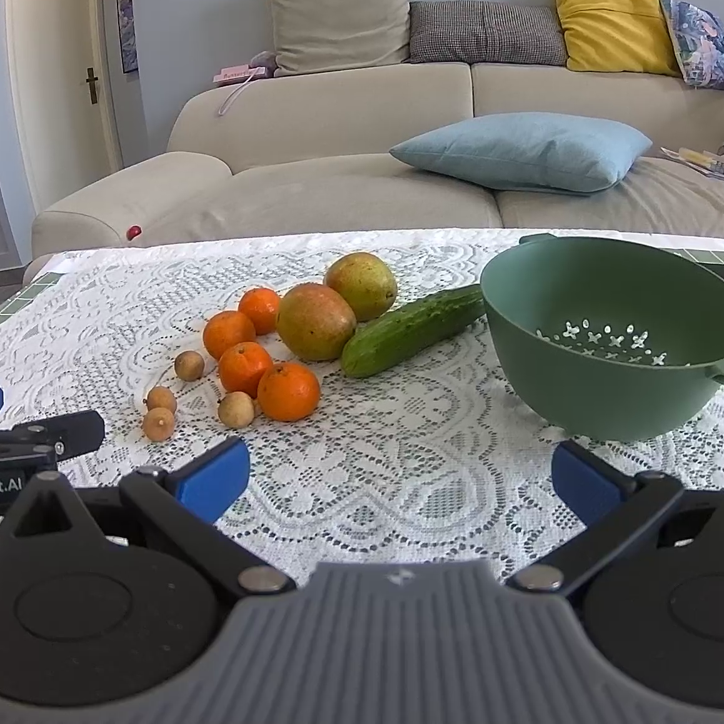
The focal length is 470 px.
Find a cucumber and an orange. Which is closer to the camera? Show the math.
Cucumber: at (393, 338), depth: about 36.2 cm
Orange: at (289, 392), depth: about 31.3 cm
Comparison: 31.3 < 36.2
Answer: orange
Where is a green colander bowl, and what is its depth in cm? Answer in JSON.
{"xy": [615, 338], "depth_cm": 38.1}
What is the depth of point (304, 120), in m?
1.29
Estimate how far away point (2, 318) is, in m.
0.53
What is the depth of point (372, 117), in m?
1.27
